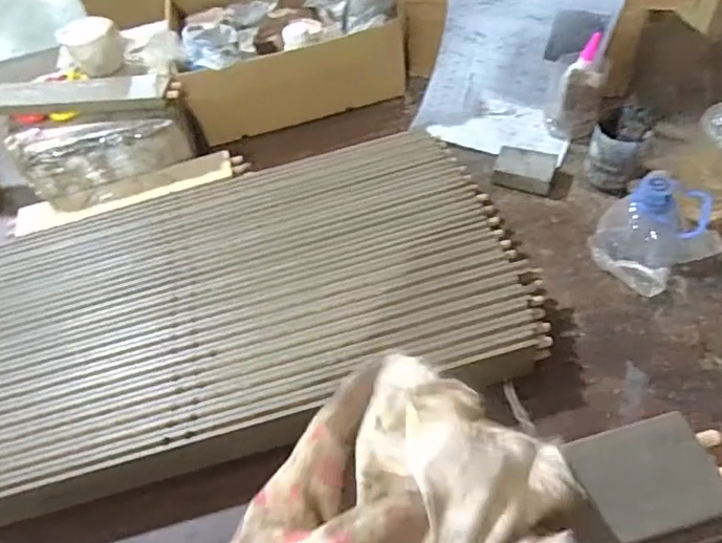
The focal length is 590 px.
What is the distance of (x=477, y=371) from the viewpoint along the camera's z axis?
0.526 meters

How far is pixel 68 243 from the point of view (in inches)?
25.82

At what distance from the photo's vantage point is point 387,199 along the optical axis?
0.646 metres

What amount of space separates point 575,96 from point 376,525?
62.8cm

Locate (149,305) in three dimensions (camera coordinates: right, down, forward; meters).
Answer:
(-0.218, 0.035, 0.598)

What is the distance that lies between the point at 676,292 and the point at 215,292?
0.463 m

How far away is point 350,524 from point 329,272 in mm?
389

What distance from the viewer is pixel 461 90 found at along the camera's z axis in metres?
0.809

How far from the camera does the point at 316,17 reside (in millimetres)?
880

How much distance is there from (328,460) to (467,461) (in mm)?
63

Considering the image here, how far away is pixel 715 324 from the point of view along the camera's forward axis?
573 mm

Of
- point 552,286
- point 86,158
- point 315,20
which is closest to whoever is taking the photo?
point 552,286

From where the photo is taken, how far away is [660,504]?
0.317m

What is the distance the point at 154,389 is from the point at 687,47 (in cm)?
82.7

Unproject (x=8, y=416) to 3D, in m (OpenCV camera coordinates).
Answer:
(-0.319, 0.131, 0.525)

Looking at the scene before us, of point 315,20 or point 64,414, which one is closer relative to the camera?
point 64,414

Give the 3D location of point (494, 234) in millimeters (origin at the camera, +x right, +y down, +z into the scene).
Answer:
(136, -38, 606)

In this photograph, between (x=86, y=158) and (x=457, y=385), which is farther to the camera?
(x=86, y=158)

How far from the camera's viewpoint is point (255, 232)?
0.646 m

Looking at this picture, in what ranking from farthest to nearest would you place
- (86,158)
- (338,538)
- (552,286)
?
(86,158) > (552,286) > (338,538)

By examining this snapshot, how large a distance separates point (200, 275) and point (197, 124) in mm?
268

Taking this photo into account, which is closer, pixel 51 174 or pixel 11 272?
pixel 11 272

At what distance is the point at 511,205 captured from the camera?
0.702 meters
